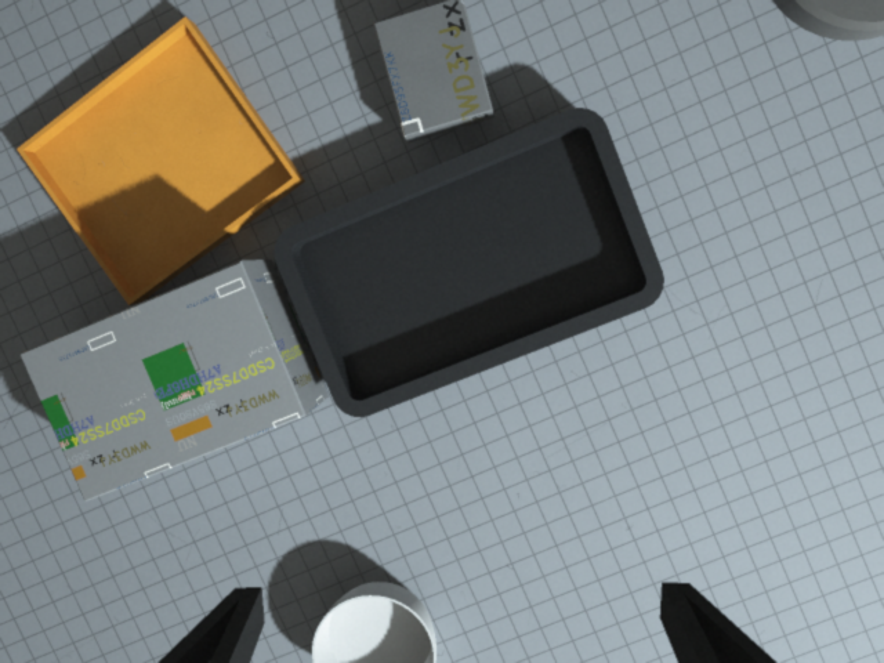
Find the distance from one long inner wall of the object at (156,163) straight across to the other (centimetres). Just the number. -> 8.8
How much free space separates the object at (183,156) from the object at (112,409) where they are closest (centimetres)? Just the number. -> 0.5
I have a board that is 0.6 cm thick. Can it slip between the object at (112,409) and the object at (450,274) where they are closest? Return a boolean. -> True
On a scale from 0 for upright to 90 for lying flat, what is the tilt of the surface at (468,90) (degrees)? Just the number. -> 90
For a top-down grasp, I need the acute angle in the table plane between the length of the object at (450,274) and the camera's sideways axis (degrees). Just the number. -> 22
